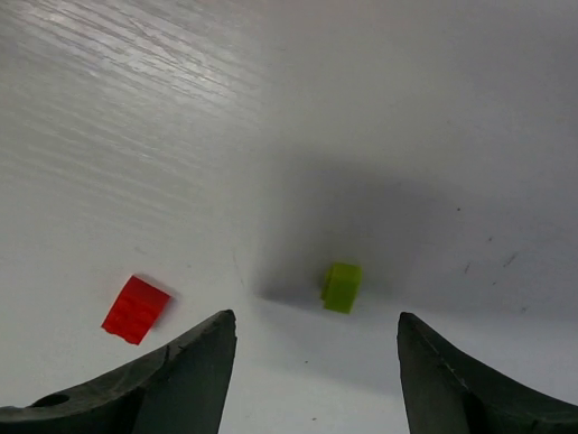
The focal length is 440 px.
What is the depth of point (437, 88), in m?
0.113
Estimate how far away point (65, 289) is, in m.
0.169
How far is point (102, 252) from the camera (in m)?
0.156
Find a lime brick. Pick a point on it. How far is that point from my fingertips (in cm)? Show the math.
Where the fingertips would meet: at (314, 321), depth ≈ 14.9 cm
Lime brick: at (342, 286), depth ≈ 14.9 cm
Forward = object depth - fingertip depth = 14.9 - 14.9 = 0.0 cm
Right of the fingertips ≈ 0.9 cm
Down from the fingertips ≈ -1.2 cm
Total distance = sqrt(forward^2 + right^2 + down^2) = sqrt(0.0^2 + 0.9^2 + (-1.2)^2) = 1.5 cm
